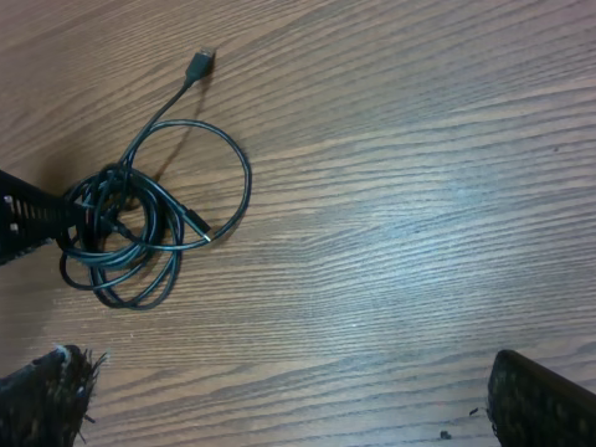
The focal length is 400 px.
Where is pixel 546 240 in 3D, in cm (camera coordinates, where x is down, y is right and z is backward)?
(1.1, 16.0, -25.9)

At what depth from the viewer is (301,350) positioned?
0.301 metres

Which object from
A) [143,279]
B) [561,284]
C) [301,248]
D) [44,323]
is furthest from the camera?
[44,323]

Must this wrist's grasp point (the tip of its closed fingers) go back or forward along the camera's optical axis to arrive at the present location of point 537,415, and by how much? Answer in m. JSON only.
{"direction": "back", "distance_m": 0.019}

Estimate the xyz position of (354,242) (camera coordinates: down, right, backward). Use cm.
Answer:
(1.4, 4.2, -30.0)

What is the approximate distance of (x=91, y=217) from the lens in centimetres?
36.1

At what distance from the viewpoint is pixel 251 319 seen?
0.318 meters

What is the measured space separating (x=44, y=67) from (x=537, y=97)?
490 millimetres

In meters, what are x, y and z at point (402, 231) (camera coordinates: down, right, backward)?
(0.006, 0.075, -0.290)

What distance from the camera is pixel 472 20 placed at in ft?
0.973

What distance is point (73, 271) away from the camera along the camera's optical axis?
15.18 inches

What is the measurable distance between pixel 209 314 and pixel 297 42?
0.791ft

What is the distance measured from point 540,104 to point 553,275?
0.115 metres

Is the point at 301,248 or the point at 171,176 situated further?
the point at 171,176

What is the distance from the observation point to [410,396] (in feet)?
0.891

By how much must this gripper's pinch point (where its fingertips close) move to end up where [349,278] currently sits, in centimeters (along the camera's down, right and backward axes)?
(0.6, 3.9, -20.2)

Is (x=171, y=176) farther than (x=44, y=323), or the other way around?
(x=44, y=323)

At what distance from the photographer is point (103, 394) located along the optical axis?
353 mm

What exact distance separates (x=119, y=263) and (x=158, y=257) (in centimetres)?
3.2

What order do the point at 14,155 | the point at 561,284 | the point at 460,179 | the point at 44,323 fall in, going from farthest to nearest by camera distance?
the point at 14,155 → the point at 44,323 → the point at 460,179 → the point at 561,284

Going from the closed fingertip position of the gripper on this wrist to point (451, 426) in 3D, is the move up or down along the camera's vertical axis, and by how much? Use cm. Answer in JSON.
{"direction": "down", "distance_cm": 9.7}

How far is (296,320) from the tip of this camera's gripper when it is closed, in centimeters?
21.4

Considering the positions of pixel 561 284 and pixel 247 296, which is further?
pixel 247 296

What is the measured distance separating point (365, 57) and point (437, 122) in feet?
0.263

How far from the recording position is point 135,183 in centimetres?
35.1

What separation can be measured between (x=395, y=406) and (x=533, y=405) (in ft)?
0.711

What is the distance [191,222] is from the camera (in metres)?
0.341
